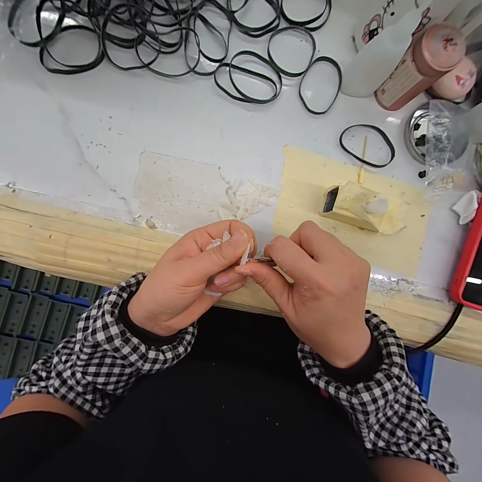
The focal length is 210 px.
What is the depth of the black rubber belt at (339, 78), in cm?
25.4
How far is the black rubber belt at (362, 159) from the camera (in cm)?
26.1
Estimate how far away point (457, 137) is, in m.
0.247
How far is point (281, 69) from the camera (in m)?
0.248
